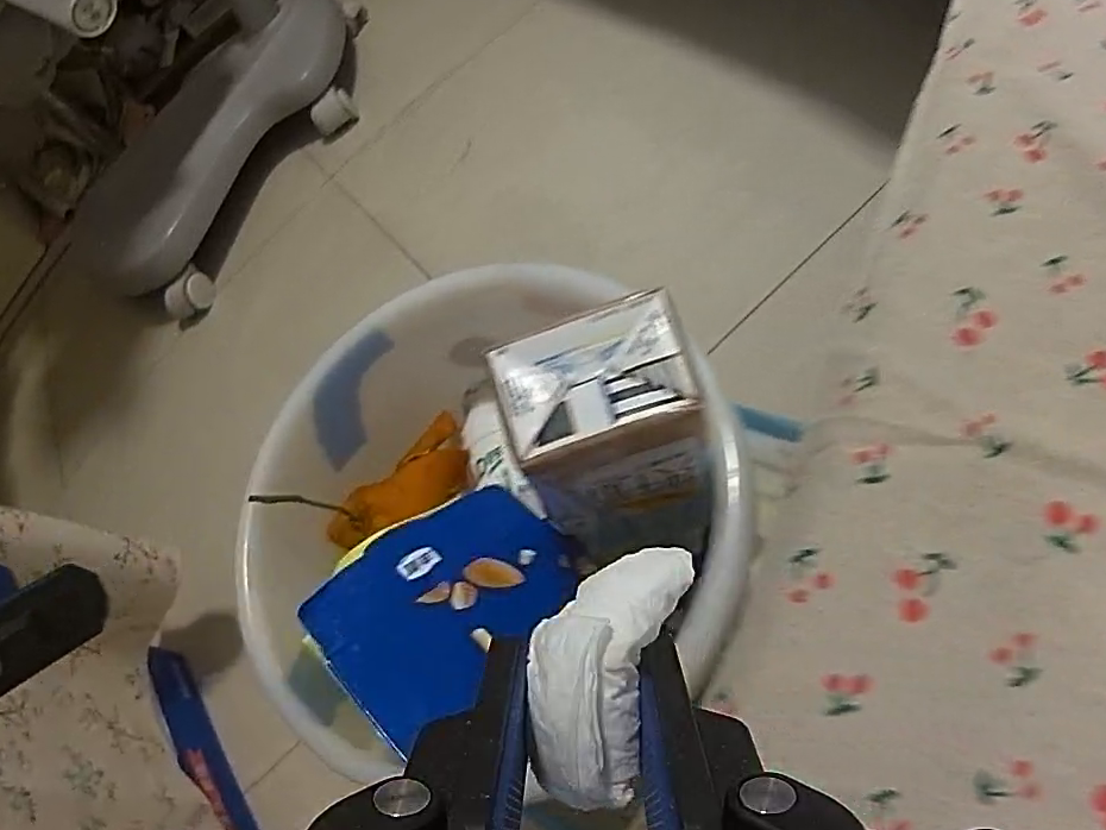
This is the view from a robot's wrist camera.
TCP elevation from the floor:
14.7 inches
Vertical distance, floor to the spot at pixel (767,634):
12.3 inches
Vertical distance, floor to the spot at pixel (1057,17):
12.5 inches
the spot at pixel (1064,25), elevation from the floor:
12.5 inches
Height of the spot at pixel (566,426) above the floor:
14.0 inches
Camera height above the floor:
19.7 inches
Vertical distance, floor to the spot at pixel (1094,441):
12.6 inches
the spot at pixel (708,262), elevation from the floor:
0.0 inches
